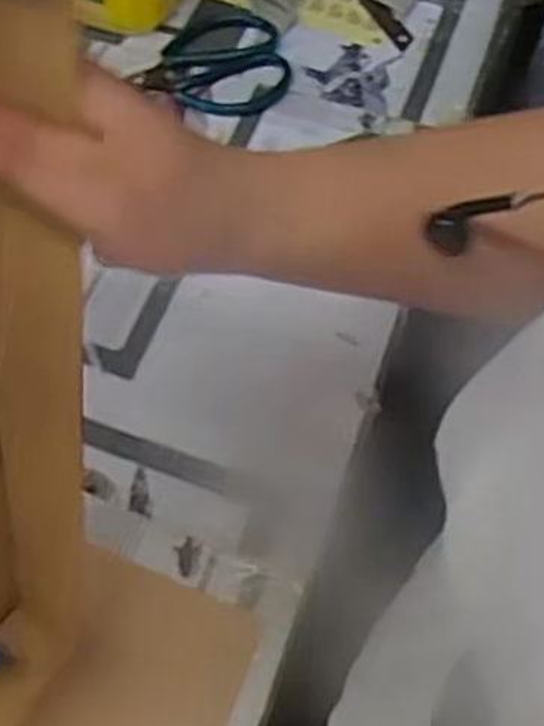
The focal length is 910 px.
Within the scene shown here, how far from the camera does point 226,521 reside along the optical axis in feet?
1.590

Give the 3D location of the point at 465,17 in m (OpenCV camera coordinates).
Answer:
(0.146, -0.258, 0.659)

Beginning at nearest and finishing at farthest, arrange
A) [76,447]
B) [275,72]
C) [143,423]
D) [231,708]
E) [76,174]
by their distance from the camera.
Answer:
[76,174] → [76,447] → [231,708] → [143,423] → [275,72]

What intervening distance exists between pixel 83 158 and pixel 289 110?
404 millimetres

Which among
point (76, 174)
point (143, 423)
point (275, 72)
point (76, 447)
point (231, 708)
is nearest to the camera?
point (76, 174)

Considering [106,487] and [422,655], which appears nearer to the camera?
[422,655]

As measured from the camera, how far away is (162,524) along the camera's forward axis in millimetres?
485

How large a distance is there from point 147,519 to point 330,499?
0.313 ft

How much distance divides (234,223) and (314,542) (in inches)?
10.12

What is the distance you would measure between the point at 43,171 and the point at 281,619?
0.295 meters

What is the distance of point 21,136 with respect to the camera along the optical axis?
231 millimetres

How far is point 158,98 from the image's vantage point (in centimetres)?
61.7

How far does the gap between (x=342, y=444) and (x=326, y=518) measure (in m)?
0.041

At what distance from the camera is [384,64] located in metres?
0.634

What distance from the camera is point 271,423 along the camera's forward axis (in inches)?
19.81

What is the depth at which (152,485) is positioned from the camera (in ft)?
1.619

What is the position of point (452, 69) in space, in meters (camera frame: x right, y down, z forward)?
(0.130, -0.210, 0.638)

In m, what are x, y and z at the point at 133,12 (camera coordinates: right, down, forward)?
(-0.100, -0.252, 0.626)

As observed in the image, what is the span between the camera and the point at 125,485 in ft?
1.622

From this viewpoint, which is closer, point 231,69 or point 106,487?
point 106,487

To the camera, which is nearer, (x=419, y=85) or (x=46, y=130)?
(x=46, y=130)

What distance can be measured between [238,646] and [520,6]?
49.3cm

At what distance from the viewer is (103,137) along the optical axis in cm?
23.4
